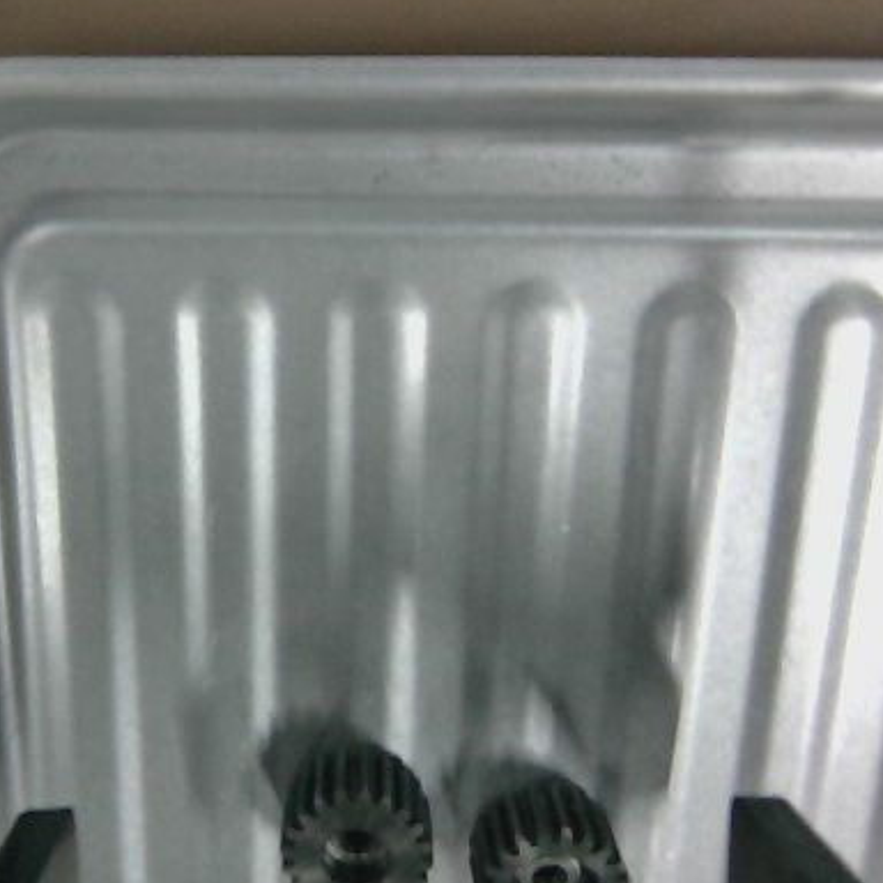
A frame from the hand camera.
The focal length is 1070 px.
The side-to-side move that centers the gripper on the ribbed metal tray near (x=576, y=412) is 0.9 inches right.
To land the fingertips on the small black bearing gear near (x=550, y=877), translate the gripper 0.9 inches right, 0.3 inches down and 0.1 inches back.
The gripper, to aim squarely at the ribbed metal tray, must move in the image up.
